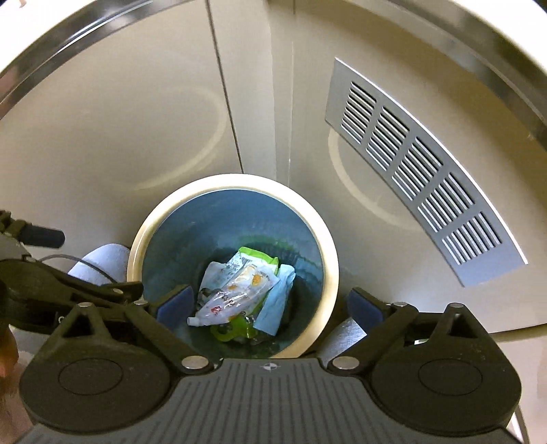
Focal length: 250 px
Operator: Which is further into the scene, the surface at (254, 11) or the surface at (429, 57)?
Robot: surface at (254, 11)
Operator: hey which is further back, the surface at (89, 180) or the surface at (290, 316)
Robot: surface at (290, 316)
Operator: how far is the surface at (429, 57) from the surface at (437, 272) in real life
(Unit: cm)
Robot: 21.9
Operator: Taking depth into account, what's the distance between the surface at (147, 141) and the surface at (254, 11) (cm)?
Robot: 23.0
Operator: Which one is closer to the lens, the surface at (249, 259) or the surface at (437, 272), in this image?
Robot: surface at (437, 272)
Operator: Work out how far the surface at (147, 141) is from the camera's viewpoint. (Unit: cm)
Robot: 31.5
